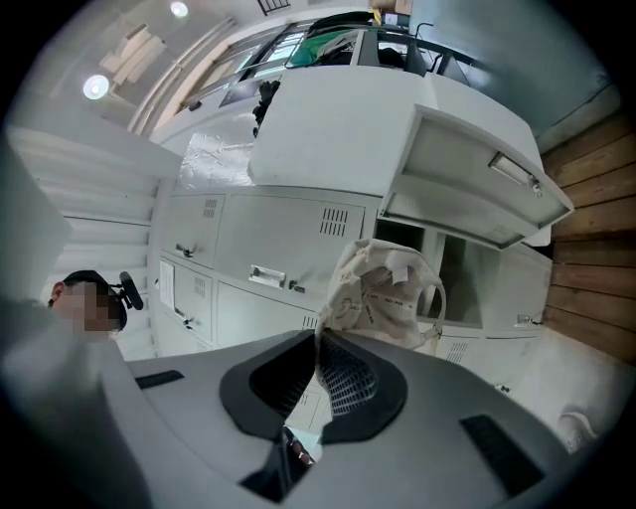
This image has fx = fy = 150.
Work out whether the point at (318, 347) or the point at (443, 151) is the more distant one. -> the point at (443, 151)
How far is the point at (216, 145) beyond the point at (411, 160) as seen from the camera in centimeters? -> 36.0cm
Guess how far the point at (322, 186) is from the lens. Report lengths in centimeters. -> 37.1cm
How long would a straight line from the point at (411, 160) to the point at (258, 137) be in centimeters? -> 41.2cm
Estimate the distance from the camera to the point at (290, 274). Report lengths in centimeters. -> 38.2cm
